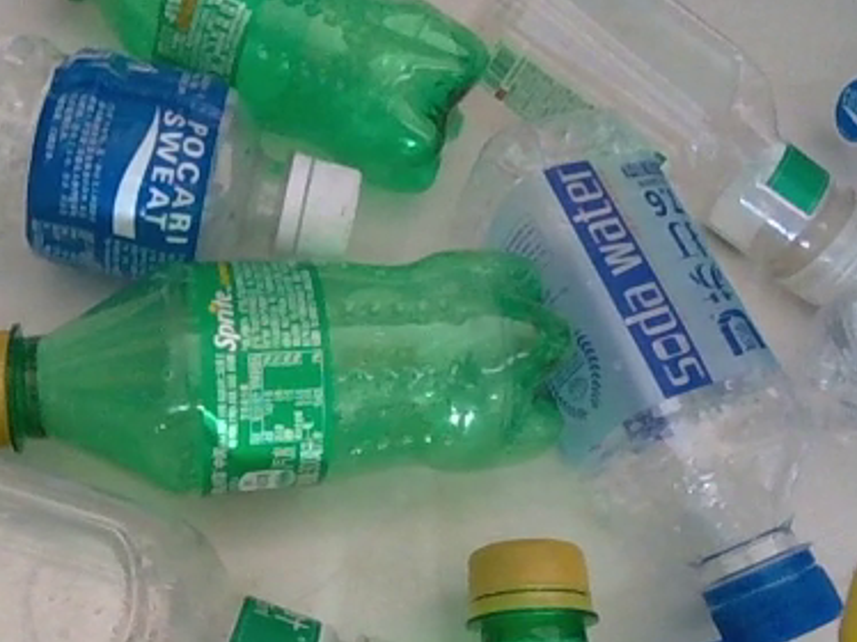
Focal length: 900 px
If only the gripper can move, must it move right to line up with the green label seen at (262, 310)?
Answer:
No.
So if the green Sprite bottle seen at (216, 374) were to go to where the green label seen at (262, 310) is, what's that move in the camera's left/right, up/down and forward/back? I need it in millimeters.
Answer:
10mm right / 15mm up / 8mm forward.
